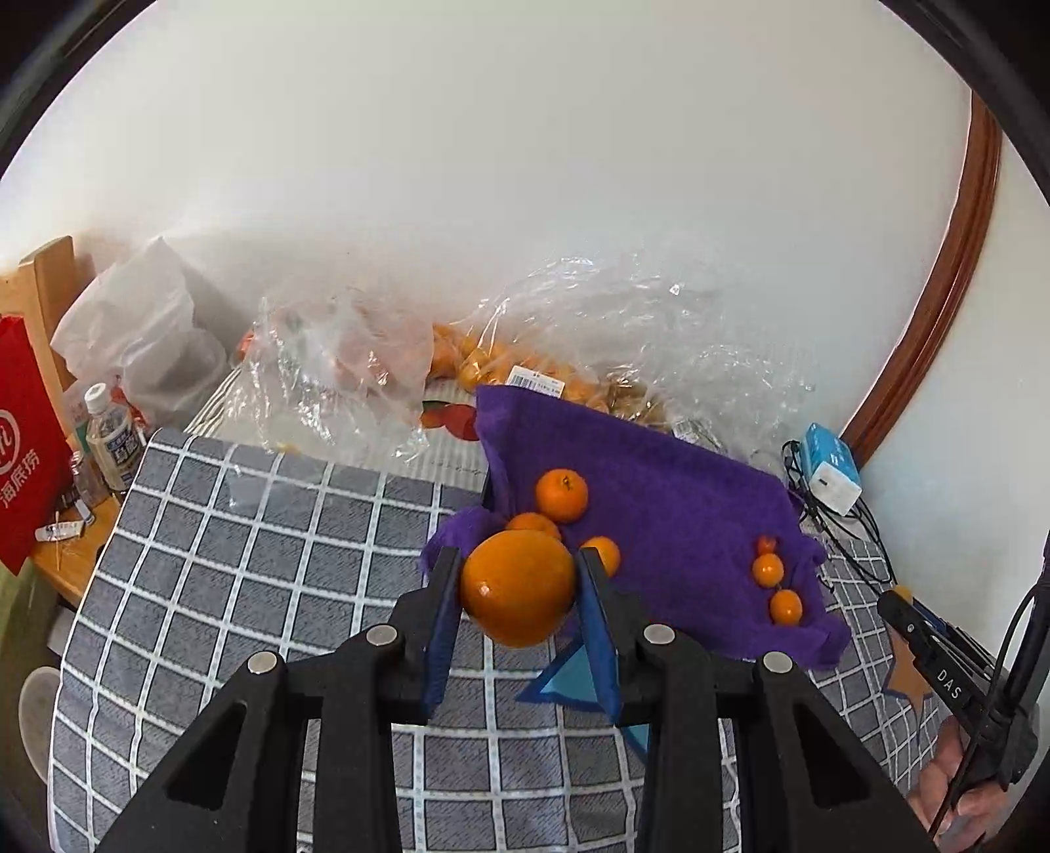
[request] Getting the orange at x=519, y=579 to the purple towel at x=683, y=510 means moving it which way on screen, right or left?
[reply] Right.
[request] The purple towel at x=683, y=510 is staying where it is; to get the orange at x=519, y=579 there, must it go farther from the camera or closer to it?
[reply] Farther.
[request] Is the orange at x=519, y=579 too wide for a 19 mm grip?
[reply] Yes.
